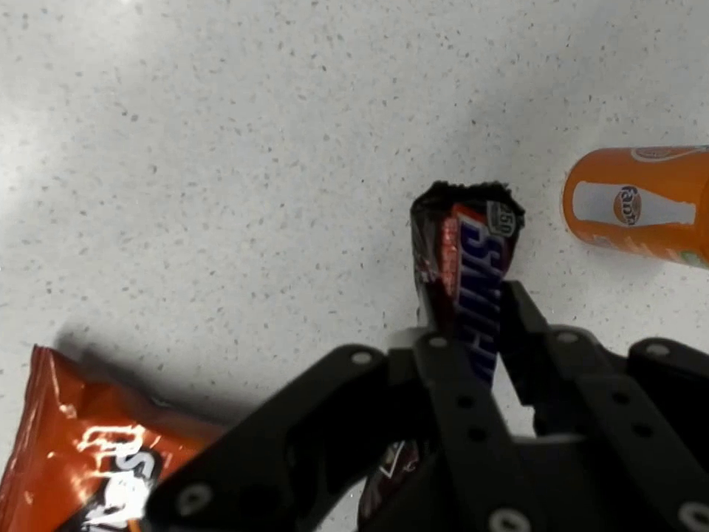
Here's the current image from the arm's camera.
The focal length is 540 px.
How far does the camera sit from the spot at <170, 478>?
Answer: around 0.090 m
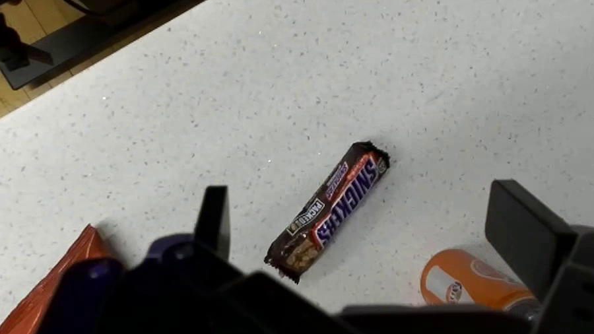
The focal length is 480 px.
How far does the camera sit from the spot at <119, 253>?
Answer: around 0.377 m
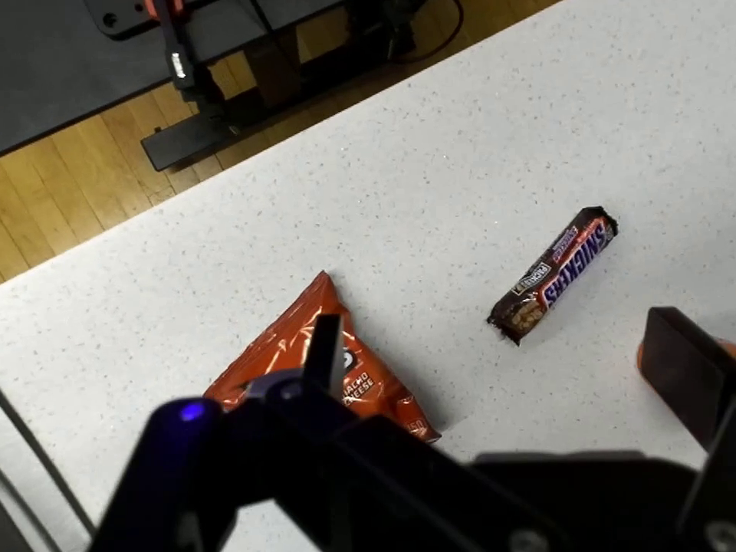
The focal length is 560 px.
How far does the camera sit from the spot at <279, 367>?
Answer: around 0.411 m
